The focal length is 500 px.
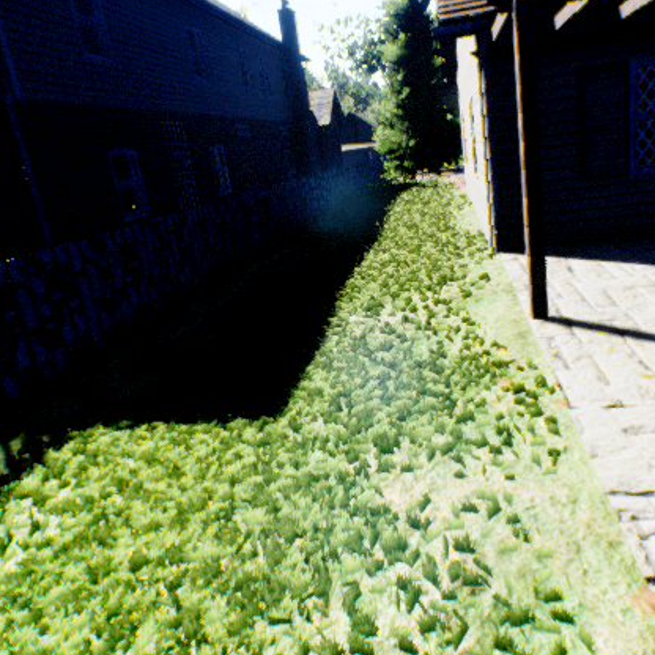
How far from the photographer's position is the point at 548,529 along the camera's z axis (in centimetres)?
259

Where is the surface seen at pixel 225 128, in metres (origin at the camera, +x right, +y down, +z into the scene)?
(-3.40, -6.83, 16.68)

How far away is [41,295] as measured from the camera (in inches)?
208

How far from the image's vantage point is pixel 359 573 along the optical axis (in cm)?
256

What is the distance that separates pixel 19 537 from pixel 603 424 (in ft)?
11.7

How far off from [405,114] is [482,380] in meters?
32.4

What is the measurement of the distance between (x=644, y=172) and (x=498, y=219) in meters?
2.20

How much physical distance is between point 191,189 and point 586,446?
1337cm

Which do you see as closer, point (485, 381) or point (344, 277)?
point (485, 381)

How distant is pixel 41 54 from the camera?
9.28 meters

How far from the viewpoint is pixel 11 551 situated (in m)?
3.11

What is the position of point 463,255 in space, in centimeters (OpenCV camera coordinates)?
(217, -116, 776)

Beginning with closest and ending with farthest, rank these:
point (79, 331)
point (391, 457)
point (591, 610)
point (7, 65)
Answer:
1. point (591, 610)
2. point (391, 457)
3. point (79, 331)
4. point (7, 65)

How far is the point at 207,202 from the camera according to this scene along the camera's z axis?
50.0ft

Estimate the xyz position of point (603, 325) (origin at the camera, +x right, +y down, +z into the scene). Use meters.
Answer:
(2.60, -0.04, 4.58)

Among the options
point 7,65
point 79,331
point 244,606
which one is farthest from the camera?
point 7,65

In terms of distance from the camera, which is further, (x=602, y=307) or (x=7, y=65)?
(x=7, y=65)

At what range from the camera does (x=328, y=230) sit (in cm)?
1172

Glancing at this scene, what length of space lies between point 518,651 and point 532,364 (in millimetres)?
2499

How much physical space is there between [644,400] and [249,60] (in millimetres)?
19691

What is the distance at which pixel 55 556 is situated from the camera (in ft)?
9.92

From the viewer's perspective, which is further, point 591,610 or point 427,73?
point 427,73

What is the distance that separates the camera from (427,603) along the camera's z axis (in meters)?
2.31
